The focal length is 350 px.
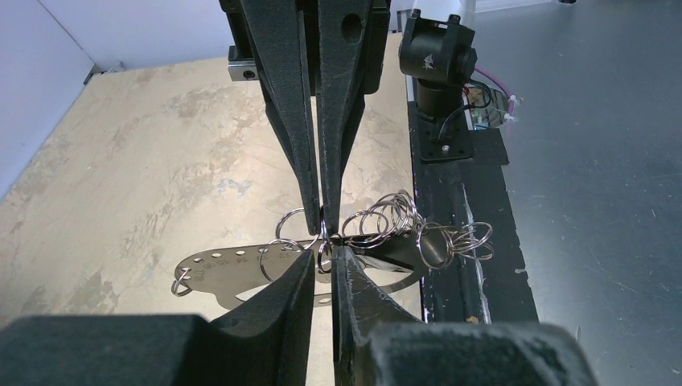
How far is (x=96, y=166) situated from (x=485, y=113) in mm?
655

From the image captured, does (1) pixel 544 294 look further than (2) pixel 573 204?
No

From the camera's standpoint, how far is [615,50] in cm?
53.1

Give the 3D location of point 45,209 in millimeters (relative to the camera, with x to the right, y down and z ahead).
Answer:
(-500, 22, 566)

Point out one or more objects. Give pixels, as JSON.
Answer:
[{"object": "dark-headed key", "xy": [392, 252]}]

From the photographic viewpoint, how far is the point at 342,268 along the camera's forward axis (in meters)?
0.118

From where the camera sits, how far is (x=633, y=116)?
17.94 inches

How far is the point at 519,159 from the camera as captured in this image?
1.474 ft

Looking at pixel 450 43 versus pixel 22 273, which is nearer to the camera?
pixel 450 43

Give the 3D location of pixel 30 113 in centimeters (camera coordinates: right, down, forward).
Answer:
(-63.3, -16.5, 68.4)

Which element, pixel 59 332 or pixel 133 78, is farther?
pixel 133 78

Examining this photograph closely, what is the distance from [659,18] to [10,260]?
3.549ft

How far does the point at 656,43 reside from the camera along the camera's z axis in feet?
1.716

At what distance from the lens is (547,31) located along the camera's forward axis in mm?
586

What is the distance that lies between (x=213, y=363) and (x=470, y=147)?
0.474 meters

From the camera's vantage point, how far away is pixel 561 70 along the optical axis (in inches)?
20.73

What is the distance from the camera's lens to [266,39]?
122 millimetres

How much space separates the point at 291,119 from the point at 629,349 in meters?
0.375
